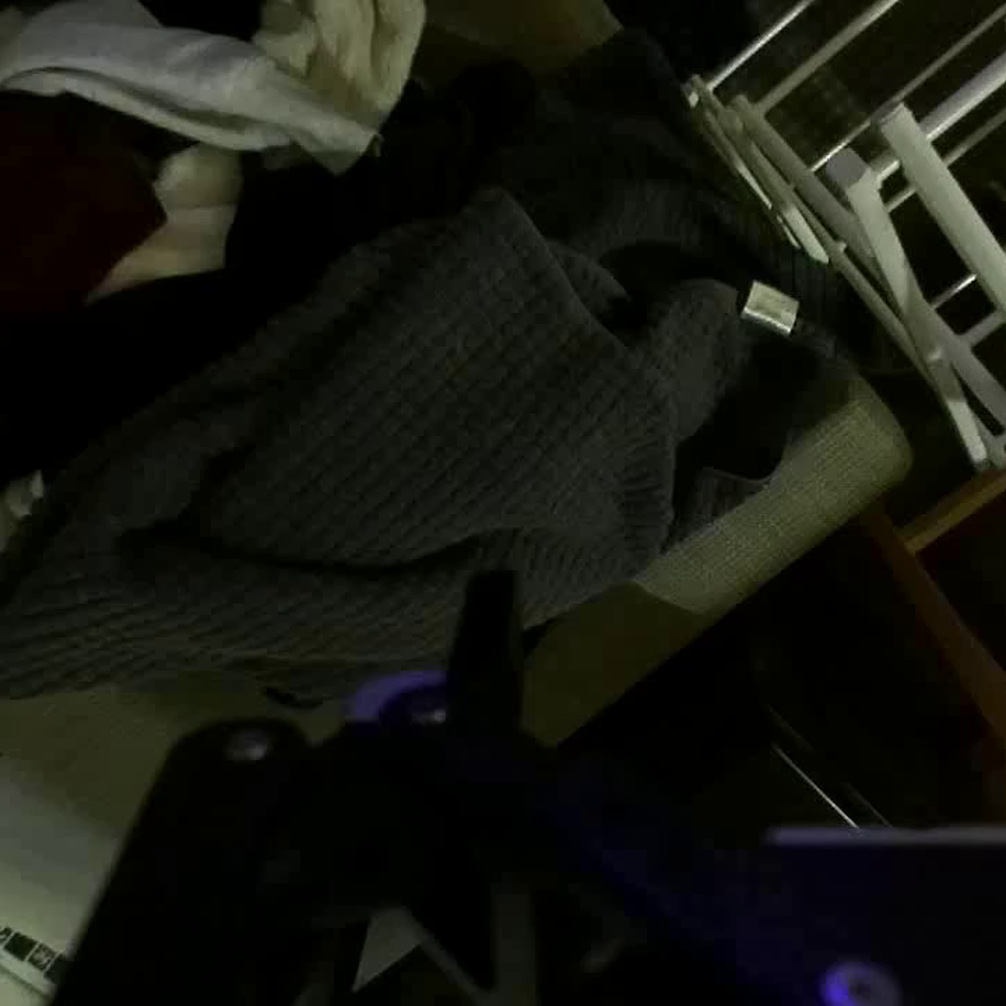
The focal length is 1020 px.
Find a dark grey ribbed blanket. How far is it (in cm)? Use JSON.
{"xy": [512, 407], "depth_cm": 67.0}
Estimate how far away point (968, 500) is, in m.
1.429
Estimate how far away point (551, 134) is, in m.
0.859
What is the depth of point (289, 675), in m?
0.712
